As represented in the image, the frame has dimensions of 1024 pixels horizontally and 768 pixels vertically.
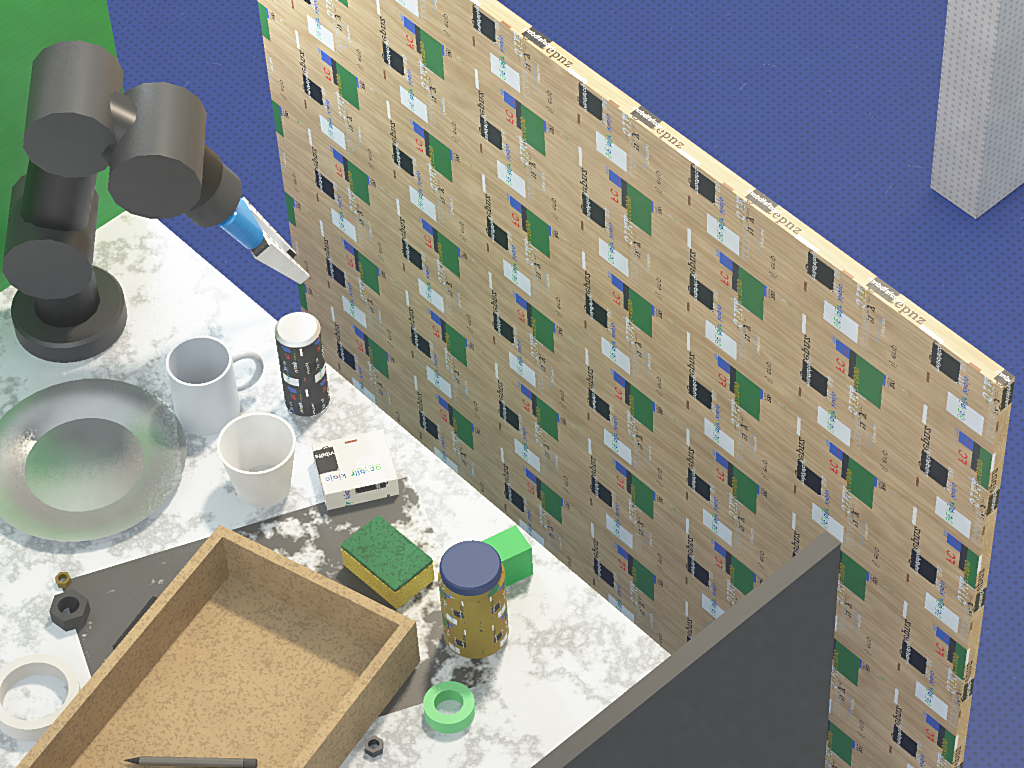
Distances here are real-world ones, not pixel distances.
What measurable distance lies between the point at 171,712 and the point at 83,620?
16.0cm

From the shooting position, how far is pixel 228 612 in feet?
11.146

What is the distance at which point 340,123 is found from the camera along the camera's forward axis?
149.40 inches

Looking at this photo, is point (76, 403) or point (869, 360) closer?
point (869, 360)

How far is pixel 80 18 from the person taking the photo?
3.542 m

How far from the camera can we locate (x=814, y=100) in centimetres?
519.3

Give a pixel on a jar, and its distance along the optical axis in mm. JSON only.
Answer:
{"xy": [473, 599], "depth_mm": 3259}

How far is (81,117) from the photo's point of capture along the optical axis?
10.962ft

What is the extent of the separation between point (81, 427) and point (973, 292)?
1.829 m

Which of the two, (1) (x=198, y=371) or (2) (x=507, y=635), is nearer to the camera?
(2) (x=507, y=635)

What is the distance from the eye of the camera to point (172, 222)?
507.0 cm

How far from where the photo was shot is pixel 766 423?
338.6 cm

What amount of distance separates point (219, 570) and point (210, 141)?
189.9 cm

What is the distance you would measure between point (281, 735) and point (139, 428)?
46.7 centimetres

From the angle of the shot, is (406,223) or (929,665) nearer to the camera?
(929,665)

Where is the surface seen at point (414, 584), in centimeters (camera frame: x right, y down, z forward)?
(-10.8, 22.2, 338.9)

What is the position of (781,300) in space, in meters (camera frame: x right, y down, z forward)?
(0.283, -0.088, 3.211)

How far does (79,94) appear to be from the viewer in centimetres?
335.5

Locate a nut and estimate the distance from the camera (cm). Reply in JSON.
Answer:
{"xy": [68, 602], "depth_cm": 340.7}
